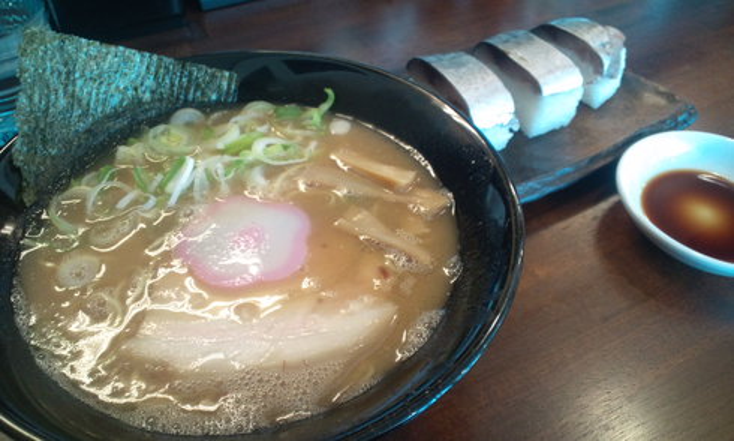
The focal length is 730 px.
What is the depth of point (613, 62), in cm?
40.0
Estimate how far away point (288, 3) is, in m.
0.500
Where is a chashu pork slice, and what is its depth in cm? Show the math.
Location: (259, 336)
Edges: (122, 348), (391, 324)
Size in the image = sqrt((391 - 122)^2 + (348 - 324)^2) = 270 px
Real size ≈ 9.4 cm
Distance from the camera = focal length * real size / size in the image = 730 * 9.4 / 270 = 25.4 cm
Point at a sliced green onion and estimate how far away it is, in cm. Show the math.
Location: (277, 152)
Edges: (252, 147), (307, 155)
Size in the image = sqrt((307 - 252)^2 + (155 - 147)^2) = 56 px
Real size ≈ 2.5 cm
Distance from the camera = focal length * real size / size in the image = 730 * 2.5 / 56 = 32.6 cm
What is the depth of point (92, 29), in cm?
43.9
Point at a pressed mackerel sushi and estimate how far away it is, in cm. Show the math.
Location: (471, 92)
Edges: (426, 56), (517, 129)
Size in the image = sqrt((517 - 426)^2 + (129 - 56)^2) = 117 px
Real size ≈ 5.9 cm
Distance from the camera = focal length * real size / size in the image = 730 * 5.9 / 117 = 36.8 cm
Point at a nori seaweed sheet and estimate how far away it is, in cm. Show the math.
Location: (96, 102)
Edges: (18, 126), (231, 72)
Size in the image = sqrt((231 - 18)^2 + (126 - 72)^2) = 220 px
Real size ≈ 9.3 cm
Distance from the camera = focal length * real size / size in the image = 730 * 9.3 / 220 = 30.9 cm
